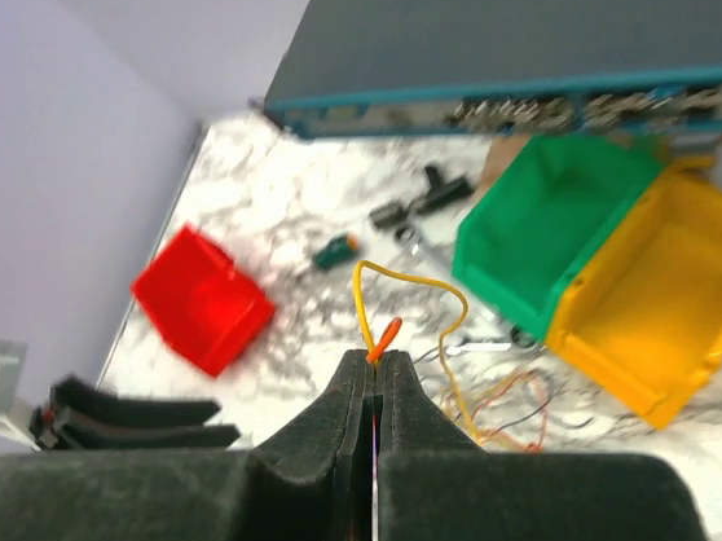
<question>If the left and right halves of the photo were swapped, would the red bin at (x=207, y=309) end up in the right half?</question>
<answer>yes</answer>
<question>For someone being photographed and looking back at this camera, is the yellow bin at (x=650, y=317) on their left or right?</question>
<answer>left</answer>
